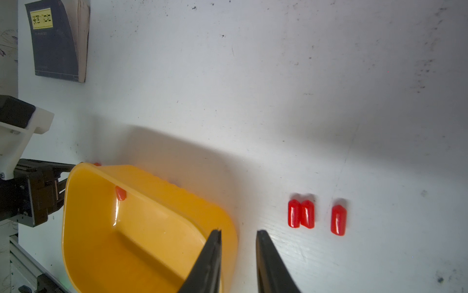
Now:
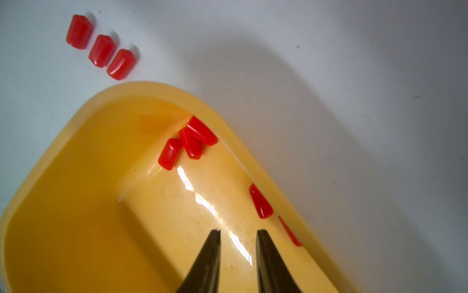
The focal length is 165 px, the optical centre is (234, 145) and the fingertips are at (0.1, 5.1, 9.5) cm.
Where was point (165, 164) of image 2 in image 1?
[123, 197]
